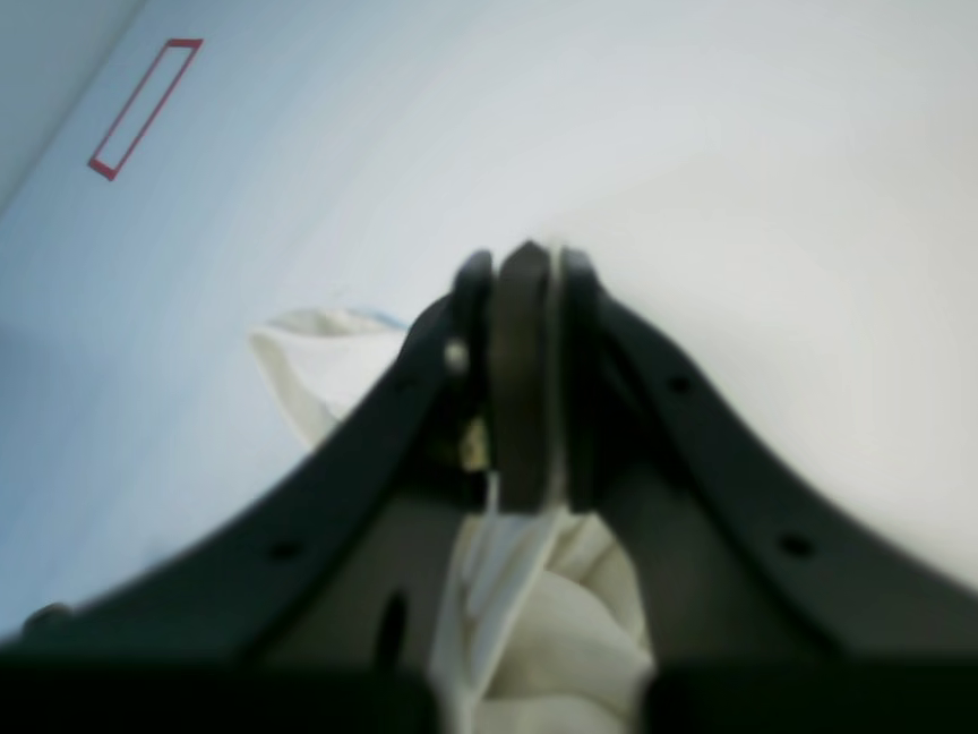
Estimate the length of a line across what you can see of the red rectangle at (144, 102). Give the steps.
Actual size ≈ 16.6 cm
Edge pixels: (99, 172), (187, 39)
Size in pixels = √((187 − 99)² + (172 − 39)²) = 159 px
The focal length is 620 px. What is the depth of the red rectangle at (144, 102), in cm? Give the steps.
Distance from the camera = focal length × actual size ÷ size in pixels = 620 × 16.6 ÷ 159 = 64.7 cm
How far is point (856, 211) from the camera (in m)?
0.231
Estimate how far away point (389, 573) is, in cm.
6.9
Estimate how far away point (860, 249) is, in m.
0.226
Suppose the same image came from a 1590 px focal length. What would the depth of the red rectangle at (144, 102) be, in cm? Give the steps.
Distance from the camera = focal length × actual size ÷ size in pixels = 1590 × 16.6 ÷ 159 = 166.0 cm
